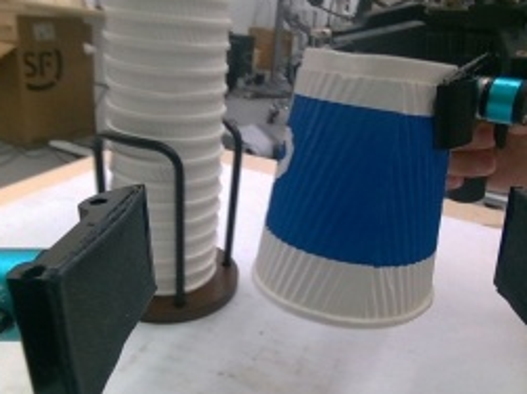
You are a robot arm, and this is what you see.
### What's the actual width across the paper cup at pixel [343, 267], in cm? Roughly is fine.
Around 6 cm across.

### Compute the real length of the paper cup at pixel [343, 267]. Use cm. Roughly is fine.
Roughly 9 cm.

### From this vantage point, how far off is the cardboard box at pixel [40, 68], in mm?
The depth is 2260 mm.

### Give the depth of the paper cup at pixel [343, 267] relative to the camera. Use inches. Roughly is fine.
It's 6 in away.

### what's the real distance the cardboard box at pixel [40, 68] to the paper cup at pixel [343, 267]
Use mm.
2536 mm

